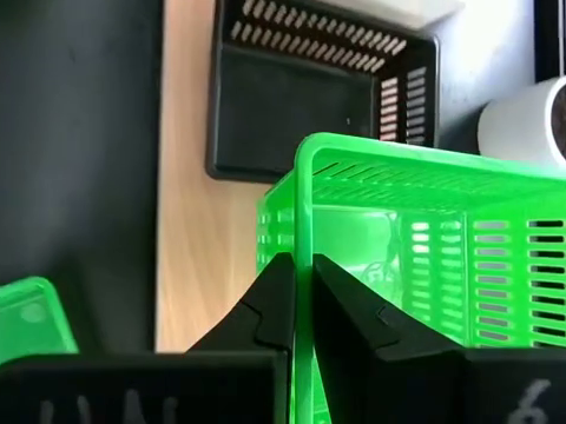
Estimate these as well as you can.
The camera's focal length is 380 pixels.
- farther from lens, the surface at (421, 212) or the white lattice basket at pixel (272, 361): Not in the image
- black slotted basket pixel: (316, 95)
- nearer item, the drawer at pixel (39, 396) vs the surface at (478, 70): Not visible
